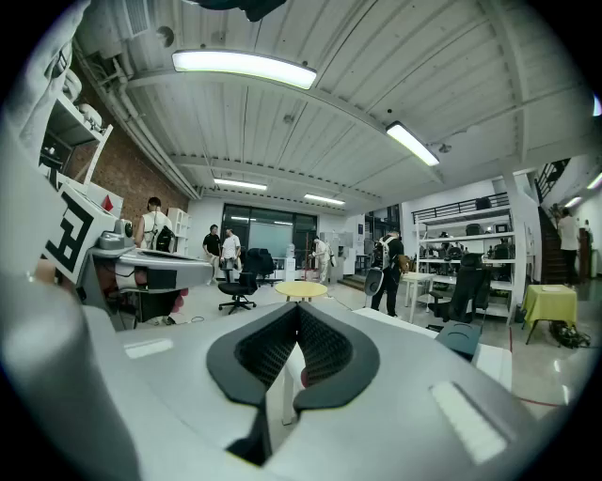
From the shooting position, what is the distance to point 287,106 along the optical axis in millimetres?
1462

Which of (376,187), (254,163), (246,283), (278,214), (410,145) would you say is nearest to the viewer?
(410,145)

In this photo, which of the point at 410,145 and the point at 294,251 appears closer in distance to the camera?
the point at 410,145

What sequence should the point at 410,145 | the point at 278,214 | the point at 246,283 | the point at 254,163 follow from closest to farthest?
the point at 410,145 → the point at 246,283 → the point at 254,163 → the point at 278,214

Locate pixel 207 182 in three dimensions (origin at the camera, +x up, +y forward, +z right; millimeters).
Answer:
(1577, 3688, -2782)

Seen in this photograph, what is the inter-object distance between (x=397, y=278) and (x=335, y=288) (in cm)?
251.5

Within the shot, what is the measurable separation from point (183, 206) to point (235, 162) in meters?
2.509

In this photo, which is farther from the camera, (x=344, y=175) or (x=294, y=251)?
(x=294, y=251)

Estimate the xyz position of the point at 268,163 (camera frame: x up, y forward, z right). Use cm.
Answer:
(155.0, 286.0, -68.0)

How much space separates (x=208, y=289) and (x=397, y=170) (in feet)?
17.058

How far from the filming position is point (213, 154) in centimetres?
244.3

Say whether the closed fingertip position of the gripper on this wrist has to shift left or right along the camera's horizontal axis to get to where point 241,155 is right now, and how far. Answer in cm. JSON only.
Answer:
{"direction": "left", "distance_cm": 118.5}

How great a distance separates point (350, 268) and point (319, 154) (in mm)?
4348

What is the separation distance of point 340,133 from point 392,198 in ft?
10.045

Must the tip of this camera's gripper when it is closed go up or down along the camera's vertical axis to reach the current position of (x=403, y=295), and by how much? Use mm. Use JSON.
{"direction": "down", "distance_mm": 1553}

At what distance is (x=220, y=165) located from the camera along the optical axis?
261.7cm

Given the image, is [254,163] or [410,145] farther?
[254,163]

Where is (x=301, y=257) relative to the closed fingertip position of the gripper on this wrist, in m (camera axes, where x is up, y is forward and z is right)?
(-0.836, 5.316, 0.072)

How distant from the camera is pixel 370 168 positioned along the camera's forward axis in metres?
2.705

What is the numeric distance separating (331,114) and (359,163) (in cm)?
135.4

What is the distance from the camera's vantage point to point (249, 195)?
4.673 meters

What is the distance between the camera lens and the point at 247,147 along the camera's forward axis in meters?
2.314

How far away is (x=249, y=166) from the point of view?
9.295ft

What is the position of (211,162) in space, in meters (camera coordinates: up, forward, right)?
(1.558, 2.537, -1.888)

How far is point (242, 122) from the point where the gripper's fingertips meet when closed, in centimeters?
251.7

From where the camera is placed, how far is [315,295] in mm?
1342

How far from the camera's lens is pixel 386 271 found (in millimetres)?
2006
